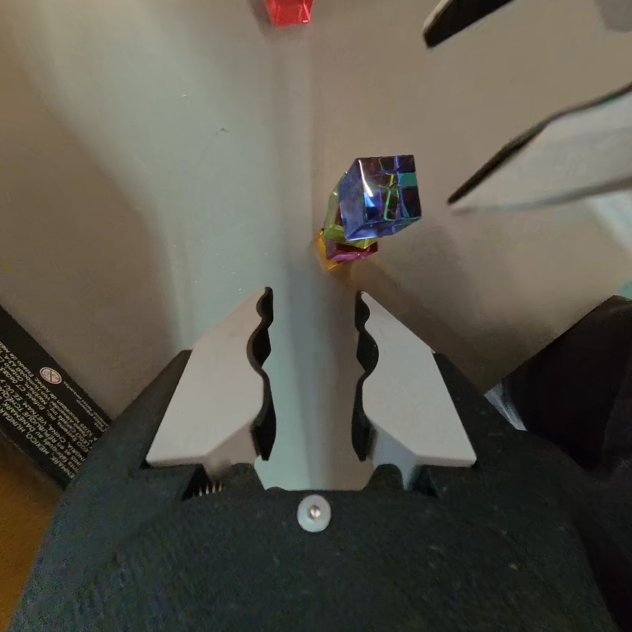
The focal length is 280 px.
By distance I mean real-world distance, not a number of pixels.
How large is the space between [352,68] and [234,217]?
0.138 metres

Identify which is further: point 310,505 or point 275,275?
point 275,275

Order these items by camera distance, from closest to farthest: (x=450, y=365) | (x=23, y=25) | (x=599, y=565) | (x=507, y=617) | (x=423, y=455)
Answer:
(x=507, y=617) → (x=423, y=455) → (x=450, y=365) → (x=599, y=565) → (x=23, y=25)

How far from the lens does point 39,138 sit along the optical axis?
165 millimetres

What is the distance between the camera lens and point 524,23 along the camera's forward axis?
0.235m

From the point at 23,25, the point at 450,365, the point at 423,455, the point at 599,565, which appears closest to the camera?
the point at 423,455

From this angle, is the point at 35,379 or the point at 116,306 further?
the point at 116,306

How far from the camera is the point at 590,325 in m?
0.232

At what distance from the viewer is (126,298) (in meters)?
0.175

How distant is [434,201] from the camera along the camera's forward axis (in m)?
0.220

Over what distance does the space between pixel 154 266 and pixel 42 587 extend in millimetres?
164

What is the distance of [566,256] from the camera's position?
0.248 m

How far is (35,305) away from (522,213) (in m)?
0.354

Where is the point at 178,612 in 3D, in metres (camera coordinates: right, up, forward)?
(-0.019, -0.042, 0.039)

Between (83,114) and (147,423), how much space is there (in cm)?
20.0

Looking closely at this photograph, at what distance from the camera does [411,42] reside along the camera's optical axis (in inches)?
8.41

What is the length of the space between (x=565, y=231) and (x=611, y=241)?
54 millimetres

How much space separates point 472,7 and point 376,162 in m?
0.047

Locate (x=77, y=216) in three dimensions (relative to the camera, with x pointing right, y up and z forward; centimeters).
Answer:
(-14.1, 5.8, 16.9)

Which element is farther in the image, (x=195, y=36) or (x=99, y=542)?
(x=195, y=36)

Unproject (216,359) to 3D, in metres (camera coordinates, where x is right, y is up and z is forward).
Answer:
(-0.032, -0.014, 0.090)

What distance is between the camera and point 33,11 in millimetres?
164

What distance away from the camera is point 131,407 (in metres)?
0.075
